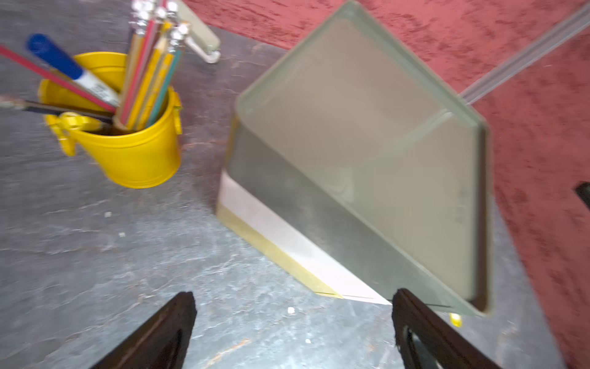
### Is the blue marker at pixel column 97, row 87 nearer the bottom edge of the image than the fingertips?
No.

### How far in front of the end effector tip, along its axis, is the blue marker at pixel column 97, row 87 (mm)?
Approximately 157 mm.

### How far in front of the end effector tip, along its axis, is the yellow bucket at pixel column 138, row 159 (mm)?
Approximately 143 mm.

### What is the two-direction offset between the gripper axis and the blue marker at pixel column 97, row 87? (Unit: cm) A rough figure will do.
To line the gripper up with the blue marker at pixel column 97, row 87 in its own frame, it should move 19 cm left and 7 cm up.

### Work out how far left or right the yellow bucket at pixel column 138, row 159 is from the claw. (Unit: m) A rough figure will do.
Roughly 0.16 m left for the yellow bucket at pixel column 138, row 159.

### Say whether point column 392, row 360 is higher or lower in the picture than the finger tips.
Point column 392, row 360 is lower in the picture.

